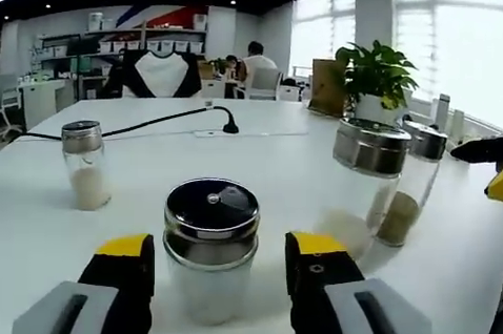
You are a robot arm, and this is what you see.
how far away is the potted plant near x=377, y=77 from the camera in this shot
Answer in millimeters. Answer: Approximately 680 millimeters.
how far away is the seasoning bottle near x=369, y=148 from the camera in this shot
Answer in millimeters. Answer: Approximately 103 millimeters.
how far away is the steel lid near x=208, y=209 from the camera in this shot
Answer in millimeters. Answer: Approximately 89 millimeters.
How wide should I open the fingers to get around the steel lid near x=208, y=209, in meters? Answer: 0.039 meters
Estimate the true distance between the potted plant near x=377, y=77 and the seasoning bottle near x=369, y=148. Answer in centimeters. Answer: Best guess: 81.3 centimeters.
